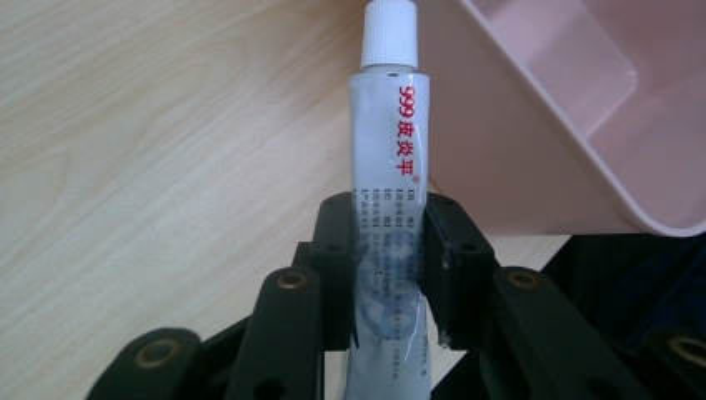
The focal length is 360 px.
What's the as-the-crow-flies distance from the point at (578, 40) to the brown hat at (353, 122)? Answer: Brown hat not found.
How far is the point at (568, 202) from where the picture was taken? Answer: 15.3 cm.
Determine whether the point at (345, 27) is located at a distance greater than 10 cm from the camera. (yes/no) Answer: Yes.
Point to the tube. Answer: (390, 207)
